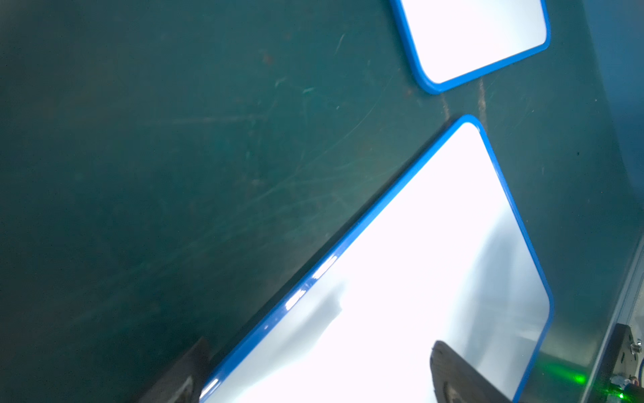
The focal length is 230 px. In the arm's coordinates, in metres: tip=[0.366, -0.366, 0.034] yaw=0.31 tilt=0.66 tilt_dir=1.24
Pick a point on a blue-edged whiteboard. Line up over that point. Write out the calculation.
Blue-edged whiteboard: pixel (432, 272)
Going straight down, the gripper lands at: (300, 321)
Gap right in the image ≈ 0.095 m
Gap up in the image ≈ 0.016 m
Image right, in the arm's axes = (cos(yaw), sin(yaw)) = (cos(0.31), sin(0.31)) = (0.952, 0.305)
Image up, in the arm's axes = (-sin(yaw), cos(yaw)) = (-0.305, 0.952)
Move = gap right × image right + gap up × image up = 0.095 × (0.952, 0.305) + 0.016 × (-0.305, 0.952) = (0.086, 0.044) m
New position = tip + move = (0.366, -0.366) + (0.086, 0.044) = (0.452, -0.322) m
Length of the move = √(0.086² + 0.044²) = 0.097 m
Already lined up (within 0.02 m)? 0.097 ≥ 0.02, so no
